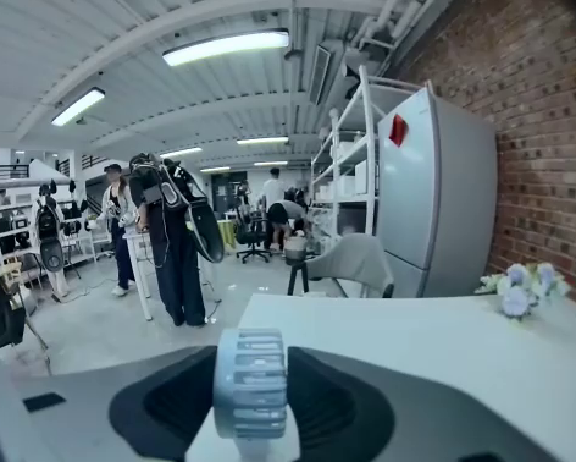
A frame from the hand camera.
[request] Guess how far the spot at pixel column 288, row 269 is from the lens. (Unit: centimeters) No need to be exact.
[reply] 271 cm.
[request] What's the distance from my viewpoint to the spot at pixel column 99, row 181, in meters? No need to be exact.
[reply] 3.72 m.
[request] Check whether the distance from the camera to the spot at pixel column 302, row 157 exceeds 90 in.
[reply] Yes.
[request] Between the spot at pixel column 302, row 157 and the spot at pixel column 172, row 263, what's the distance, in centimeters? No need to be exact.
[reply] 441 cm.
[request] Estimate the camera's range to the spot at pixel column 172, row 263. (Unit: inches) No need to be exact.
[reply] 43 in.
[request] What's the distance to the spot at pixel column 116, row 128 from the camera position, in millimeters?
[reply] 2753 mm.
